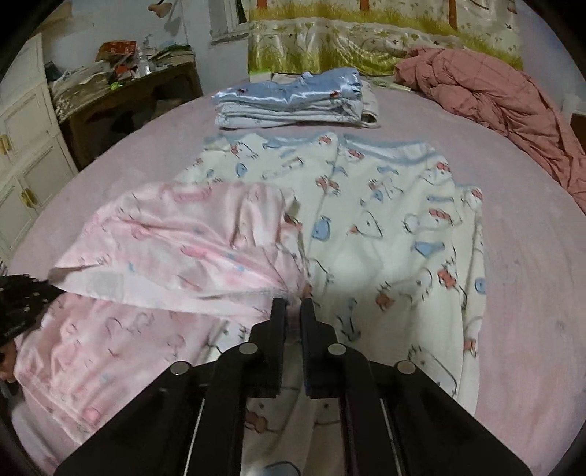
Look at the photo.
Estimate how far from the lens the spot at (407, 148) is.
A: 0.370 metres B: 0.258 metres
B: 0.258 metres
Can you tell how far the spot at (475, 326) is from the camera?
A: 0.199 metres B: 0.105 metres
B: 0.105 metres
I'd like to know the distance between the spot at (269, 227) and the spot at (407, 148).
A: 0.379 metres B: 0.959 metres C: 0.238 metres D: 0.603 metres
C: 0.238 metres
Report the depth value at the spot at (447, 282).
A: 0.133 metres B: 0.256 metres
A: 0.133 metres
Does the spot at (269, 227) appear deeper in the image than the spot at (437, 131)?
A: No B: Yes
A: No
